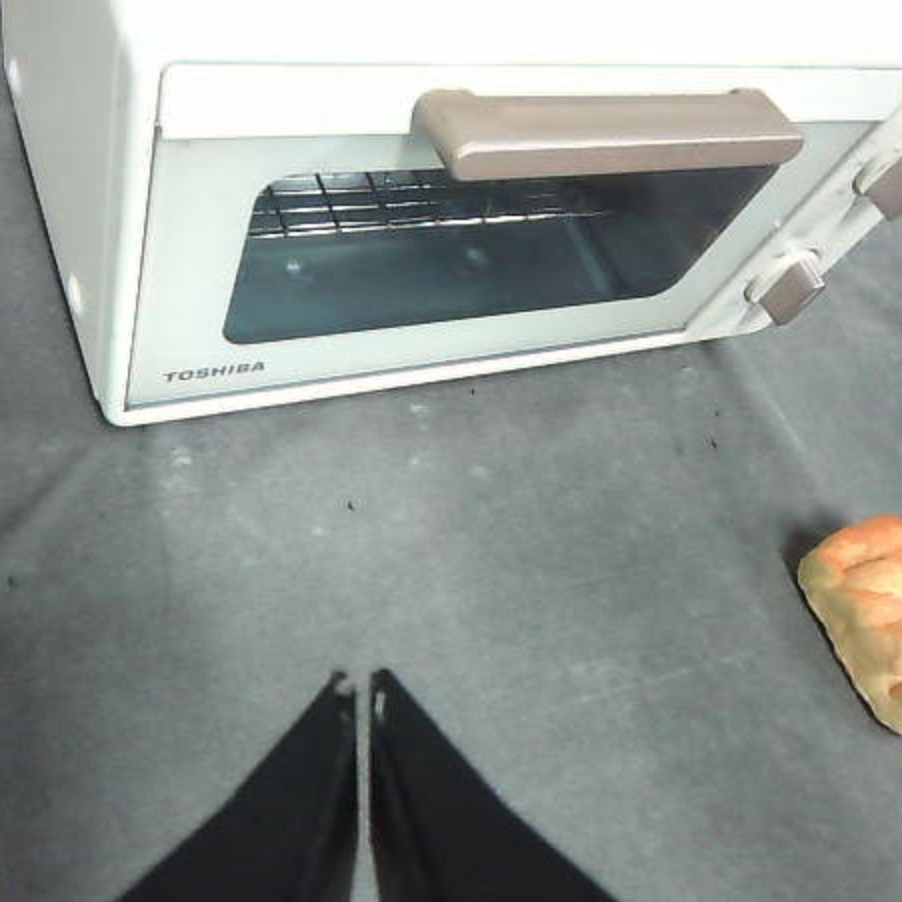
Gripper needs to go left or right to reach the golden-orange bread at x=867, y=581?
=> Right, as far as I can tell.
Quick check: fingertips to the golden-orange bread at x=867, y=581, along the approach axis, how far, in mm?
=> The golden-orange bread at x=867, y=581 is 269 millimeters ahead.
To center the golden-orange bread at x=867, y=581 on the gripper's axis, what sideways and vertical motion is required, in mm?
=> Go 234 millimeters right and 122 millimeters down.
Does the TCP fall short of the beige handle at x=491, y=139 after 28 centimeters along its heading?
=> No.
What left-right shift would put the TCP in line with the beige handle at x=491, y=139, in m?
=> Something like 0.036 meters right.
